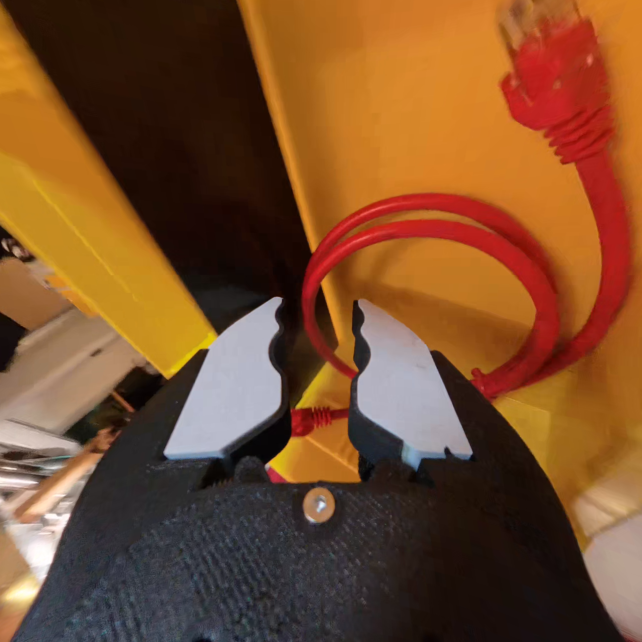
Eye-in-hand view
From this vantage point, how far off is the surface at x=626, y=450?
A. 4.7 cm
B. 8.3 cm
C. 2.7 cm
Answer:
B
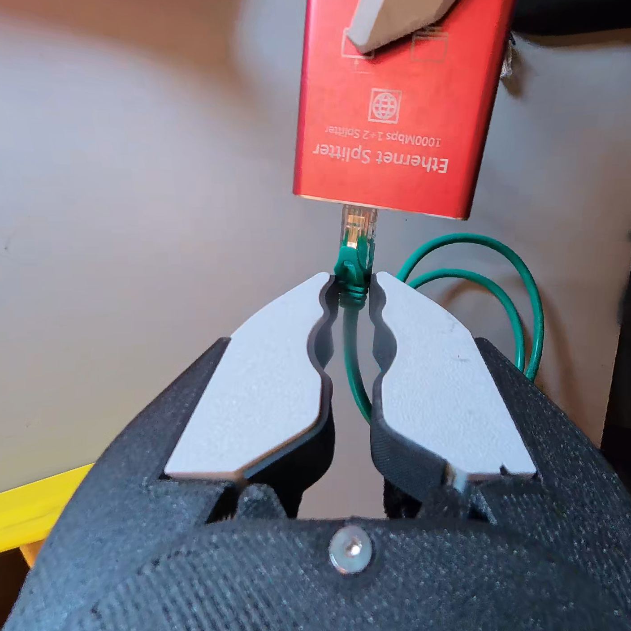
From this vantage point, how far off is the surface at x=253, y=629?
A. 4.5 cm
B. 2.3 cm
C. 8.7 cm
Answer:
A
